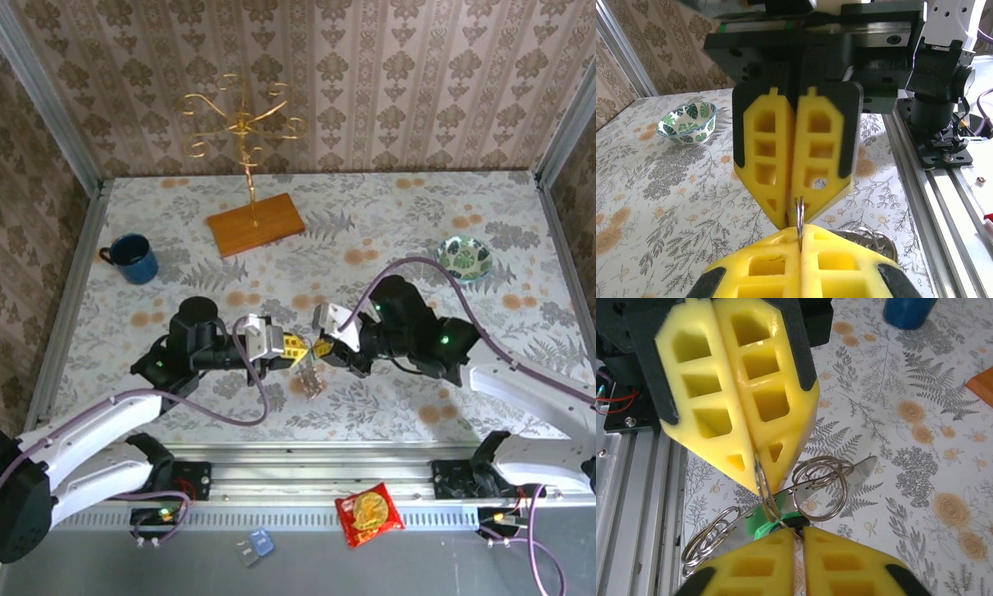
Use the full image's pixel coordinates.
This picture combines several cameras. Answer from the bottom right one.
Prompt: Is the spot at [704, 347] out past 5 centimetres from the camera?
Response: Yes

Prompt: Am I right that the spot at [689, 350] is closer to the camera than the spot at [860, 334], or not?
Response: Yes

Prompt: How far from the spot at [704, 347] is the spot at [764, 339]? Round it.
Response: Best guess: 2 centimetres.

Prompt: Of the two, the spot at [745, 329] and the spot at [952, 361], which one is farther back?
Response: The spot at [952, 361] is further.

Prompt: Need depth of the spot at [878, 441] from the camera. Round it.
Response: 33 centimetres, roughly.

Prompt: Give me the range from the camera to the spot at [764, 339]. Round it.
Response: The spot at [764, 339] sits about 8 centimetres away.

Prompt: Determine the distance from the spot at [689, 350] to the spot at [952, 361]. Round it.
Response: About 48 centimetres.

